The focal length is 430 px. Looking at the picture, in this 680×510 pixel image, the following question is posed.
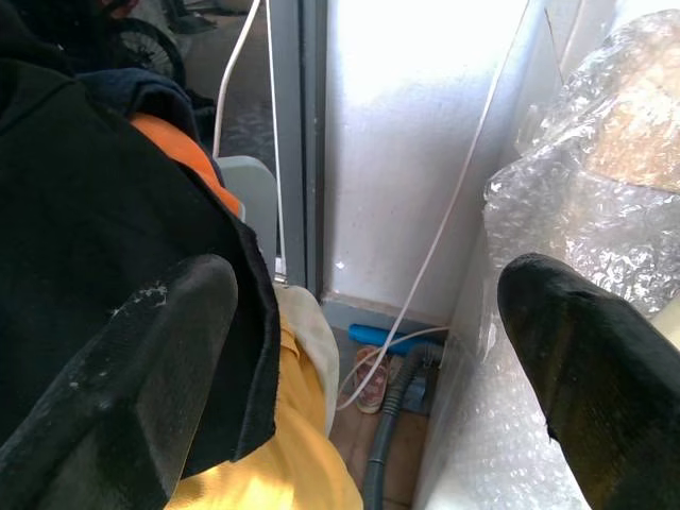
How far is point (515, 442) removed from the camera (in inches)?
12.14

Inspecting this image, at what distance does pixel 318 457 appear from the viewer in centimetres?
22.9

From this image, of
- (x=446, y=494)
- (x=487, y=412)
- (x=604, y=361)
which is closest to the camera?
(x=604, y=361)

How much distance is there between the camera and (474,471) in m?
0.362

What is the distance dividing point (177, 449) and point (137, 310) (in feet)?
0.082

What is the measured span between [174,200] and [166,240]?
1.6cm

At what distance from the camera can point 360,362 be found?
0.960 metres

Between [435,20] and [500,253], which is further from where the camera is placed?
[435,20]

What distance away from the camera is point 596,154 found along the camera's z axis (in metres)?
0.198

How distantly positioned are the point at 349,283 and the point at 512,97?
52.6 cm

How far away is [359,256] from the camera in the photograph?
96.2 centimetres

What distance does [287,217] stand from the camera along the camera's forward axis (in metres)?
0.897

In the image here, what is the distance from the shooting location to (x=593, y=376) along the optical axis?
69mm

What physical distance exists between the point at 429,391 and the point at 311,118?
0.569 m

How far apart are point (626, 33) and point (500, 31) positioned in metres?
0.510

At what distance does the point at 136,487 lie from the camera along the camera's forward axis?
0.205ft

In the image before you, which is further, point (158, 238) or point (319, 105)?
point (319, 105)

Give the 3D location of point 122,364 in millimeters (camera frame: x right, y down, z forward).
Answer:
(-31, 15, 61)

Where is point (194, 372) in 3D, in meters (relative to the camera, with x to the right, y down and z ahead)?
(-0.028, 0.022, 0.080)

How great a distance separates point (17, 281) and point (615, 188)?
0.233 metres

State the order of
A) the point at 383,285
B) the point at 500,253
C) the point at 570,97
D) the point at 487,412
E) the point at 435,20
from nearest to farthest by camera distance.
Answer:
the point at 570,97
the point at 500,253
the point at 487,412
the point at 435,20
the point at 383,285

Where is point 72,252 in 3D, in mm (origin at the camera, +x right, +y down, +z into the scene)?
(-81, -1, 129)

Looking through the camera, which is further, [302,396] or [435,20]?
[435,20]
